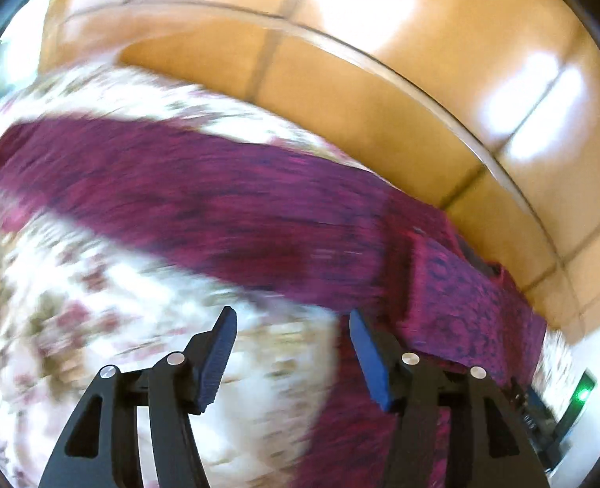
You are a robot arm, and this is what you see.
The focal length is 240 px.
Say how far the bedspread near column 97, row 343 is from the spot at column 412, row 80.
Approximately 42.7 cm.
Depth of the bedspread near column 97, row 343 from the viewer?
Approximately 9.4 cm.
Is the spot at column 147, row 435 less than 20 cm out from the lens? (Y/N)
Y.
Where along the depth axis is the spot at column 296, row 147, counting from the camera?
Approximately 27.7 cm.
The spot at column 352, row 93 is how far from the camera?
Approximately 30.2 cm.
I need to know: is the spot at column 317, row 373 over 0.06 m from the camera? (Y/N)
Y.
